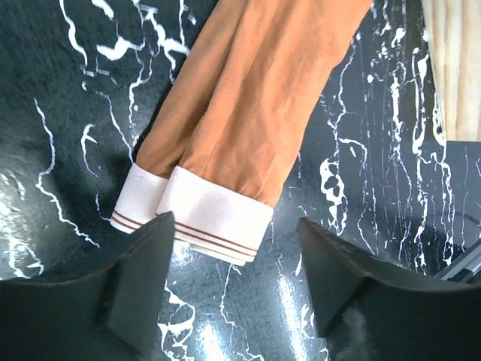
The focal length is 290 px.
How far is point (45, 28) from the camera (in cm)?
13.7
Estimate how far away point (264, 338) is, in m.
0.237
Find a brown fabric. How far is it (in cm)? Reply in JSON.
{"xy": [231, 122], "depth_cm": 16.5}
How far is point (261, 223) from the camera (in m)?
0.179
